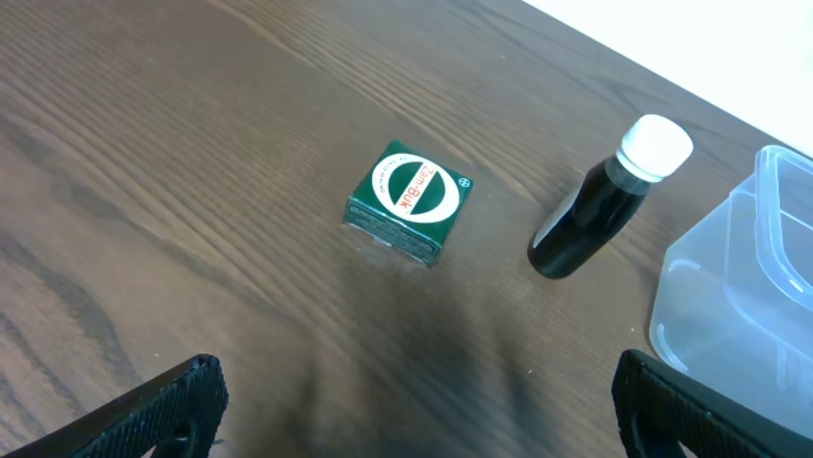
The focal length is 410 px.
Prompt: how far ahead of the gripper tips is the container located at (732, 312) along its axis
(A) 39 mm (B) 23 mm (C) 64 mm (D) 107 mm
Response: D

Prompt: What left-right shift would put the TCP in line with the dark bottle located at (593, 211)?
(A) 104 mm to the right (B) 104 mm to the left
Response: A

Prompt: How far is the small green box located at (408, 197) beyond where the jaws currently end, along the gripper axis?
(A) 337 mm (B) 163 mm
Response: B

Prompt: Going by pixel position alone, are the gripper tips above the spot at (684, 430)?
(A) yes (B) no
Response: A

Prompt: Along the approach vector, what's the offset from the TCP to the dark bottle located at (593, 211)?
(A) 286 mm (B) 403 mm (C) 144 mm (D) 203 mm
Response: C

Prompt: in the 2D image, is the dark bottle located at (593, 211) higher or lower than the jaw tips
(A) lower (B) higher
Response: B

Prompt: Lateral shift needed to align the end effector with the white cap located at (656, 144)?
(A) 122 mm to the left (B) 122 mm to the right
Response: B

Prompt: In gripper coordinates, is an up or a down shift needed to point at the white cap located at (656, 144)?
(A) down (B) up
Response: B

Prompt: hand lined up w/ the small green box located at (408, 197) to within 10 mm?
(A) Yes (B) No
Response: B

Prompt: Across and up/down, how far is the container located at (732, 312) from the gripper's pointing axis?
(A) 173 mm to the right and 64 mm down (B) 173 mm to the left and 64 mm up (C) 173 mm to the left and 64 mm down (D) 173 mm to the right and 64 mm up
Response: A

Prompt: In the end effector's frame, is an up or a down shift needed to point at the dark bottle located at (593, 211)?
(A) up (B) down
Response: B

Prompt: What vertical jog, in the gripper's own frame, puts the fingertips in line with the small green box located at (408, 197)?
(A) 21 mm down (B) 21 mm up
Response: A

